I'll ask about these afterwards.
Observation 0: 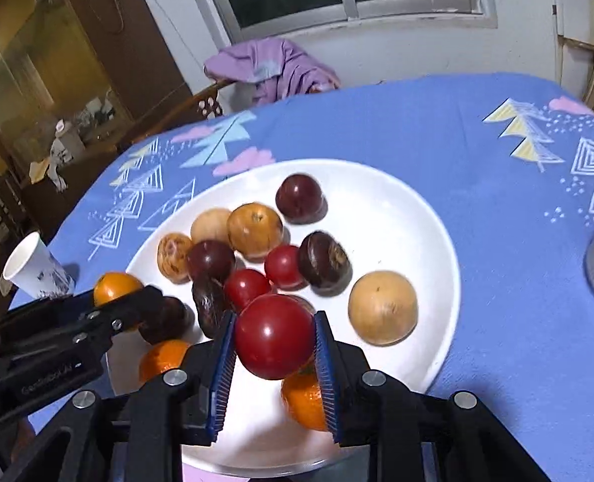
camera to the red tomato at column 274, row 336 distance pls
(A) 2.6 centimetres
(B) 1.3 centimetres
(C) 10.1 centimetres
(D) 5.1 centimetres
(C)
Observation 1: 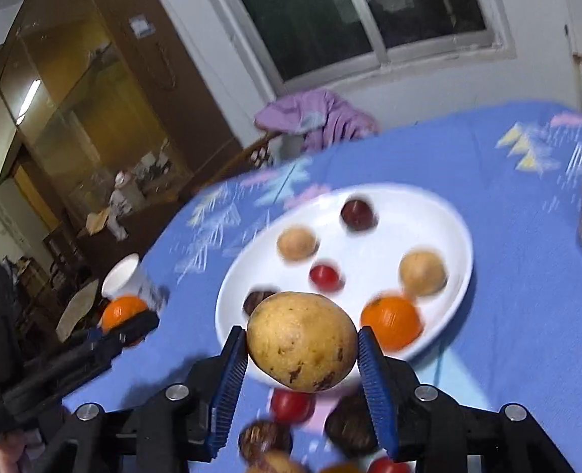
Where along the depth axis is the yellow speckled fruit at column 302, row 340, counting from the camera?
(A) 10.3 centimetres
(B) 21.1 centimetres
(A)
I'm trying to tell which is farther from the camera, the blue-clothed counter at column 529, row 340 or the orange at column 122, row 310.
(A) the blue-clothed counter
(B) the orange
(B)
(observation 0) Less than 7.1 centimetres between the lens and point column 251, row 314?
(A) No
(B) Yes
(A)
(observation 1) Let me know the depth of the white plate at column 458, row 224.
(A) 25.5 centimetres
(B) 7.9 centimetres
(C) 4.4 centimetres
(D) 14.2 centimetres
(A)
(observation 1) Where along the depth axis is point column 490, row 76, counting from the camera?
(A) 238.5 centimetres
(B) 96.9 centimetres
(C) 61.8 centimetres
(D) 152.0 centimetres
(B)
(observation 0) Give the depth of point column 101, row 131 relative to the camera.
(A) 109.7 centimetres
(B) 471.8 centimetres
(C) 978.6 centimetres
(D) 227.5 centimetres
(A)
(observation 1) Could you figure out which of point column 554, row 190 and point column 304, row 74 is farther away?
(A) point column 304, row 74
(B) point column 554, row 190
(A)
